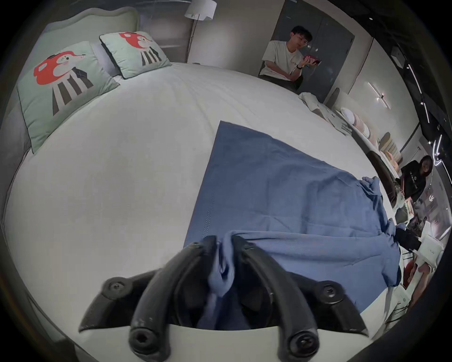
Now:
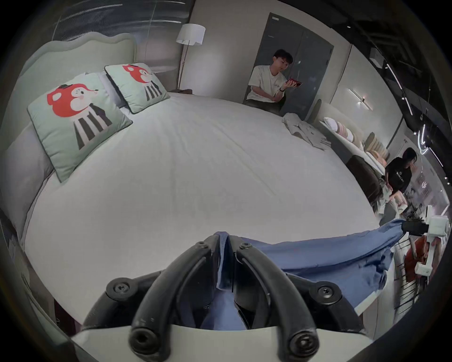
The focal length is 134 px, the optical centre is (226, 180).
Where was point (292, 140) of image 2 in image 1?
[311, 117]
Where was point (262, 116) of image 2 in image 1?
[276, 88]
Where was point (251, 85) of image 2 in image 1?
[265, 60]
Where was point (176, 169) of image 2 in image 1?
[145, 125]
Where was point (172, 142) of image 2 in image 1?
[154, 98]
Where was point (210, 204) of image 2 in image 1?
[179, 178]
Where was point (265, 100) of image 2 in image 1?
[280, 77]
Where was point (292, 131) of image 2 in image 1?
[312, 108]
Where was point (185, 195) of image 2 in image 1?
[143, 161]
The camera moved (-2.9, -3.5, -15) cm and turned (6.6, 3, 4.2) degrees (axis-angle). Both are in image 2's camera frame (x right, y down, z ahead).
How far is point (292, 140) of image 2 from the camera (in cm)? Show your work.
In image 1: (311, 117)
Lens distortion: too large to triangulate
Depth ≈ 71.9 cm
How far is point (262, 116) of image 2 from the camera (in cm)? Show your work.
In image 1: (276, 88)
Lens distortion: too large to triangulate
Depth ≈ 91.9 cm
